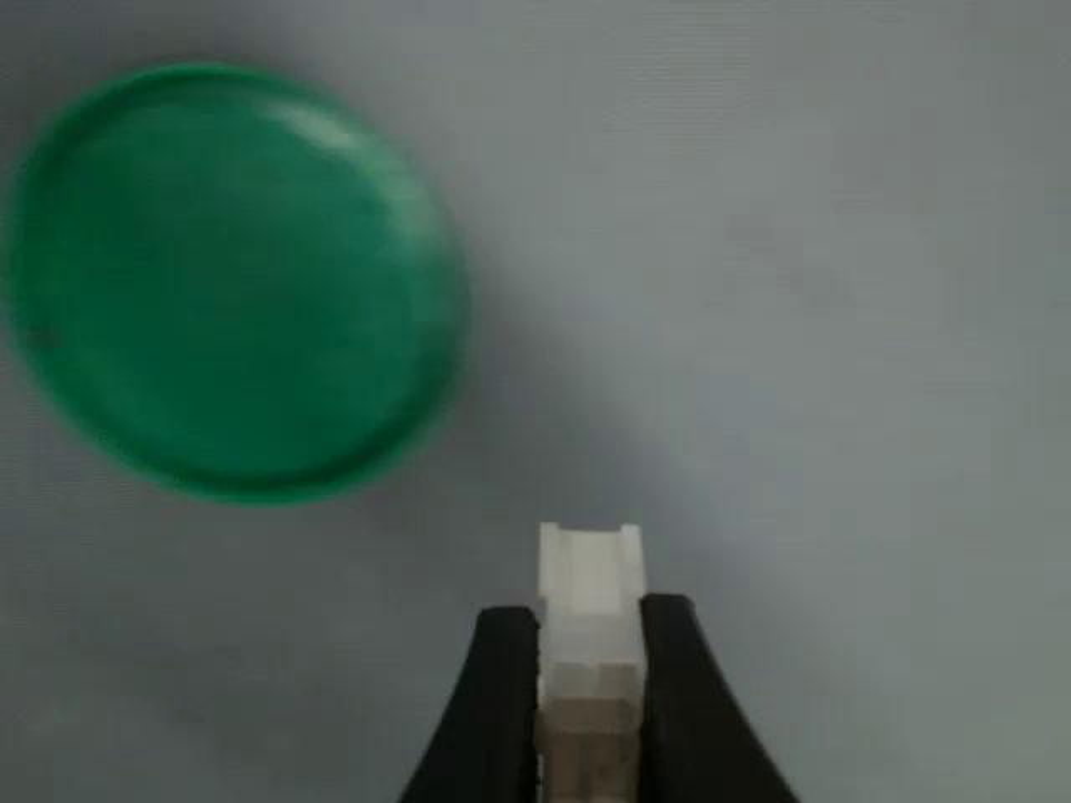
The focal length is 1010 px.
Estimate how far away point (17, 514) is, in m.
0.217
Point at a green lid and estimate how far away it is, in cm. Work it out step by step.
Pixel: (228, 276)
Edge pixels: (43, 135), (421, 432)
Span in the image = sqrt((421 - 43)^2 + (432 - 135)^2) = 481 px
True span ≈ 9.0 cm
Depth = focal length * true span / span in the image = 1010 * 9.0 / 481 = 18.9 cm
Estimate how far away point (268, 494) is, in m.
0.214
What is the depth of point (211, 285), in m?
0.201
